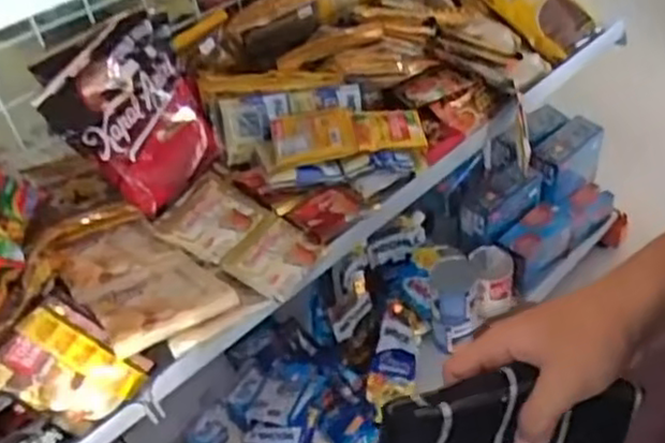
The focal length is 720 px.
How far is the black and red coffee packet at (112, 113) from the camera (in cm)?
80.3
